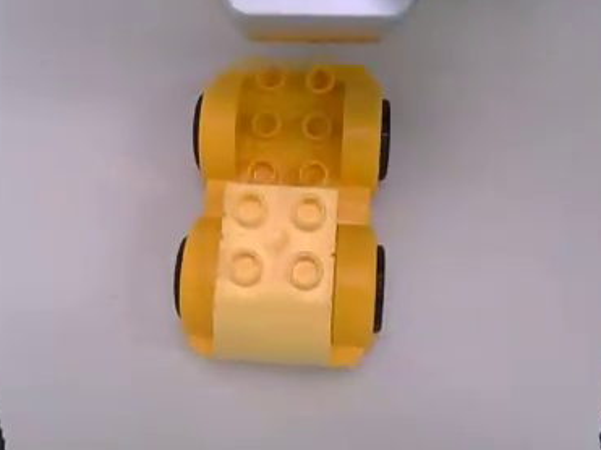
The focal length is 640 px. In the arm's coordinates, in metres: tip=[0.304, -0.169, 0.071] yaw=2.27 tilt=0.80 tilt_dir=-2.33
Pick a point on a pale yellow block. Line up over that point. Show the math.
Pale yellow block: at (274, 275)
Spot straight below the gripper: (344, 408)
Offset right in the picture ≈ -0.015 m
Offset up in the picture ≈ 0.033 m
Picture right, in the arm's axes = (cos(yaw), sin(yaw)) = (cos(2.27), sin(2.27)) = (-0.644, 0.765)
Picture up, in the arm's axes = (-sin(yaw), cos(yaw)) = (-0.765, -0.644)
Move = offset right × picture right + offset up × picture up = -0.015 × (-0.644, 0.765) + 0.033 × (-0.765, -0.644) = (-0.016, -0.033) m
Target = tip + move = (0.304, -0.169) + (-0.016, -0.033) = (0.288, -0.202) m
Length of the move = √((-0.016)² + (-0.033)²) = 0.037 m
Lined up already (within 0.02 m)? 0.037 ≥ 0.02, so no
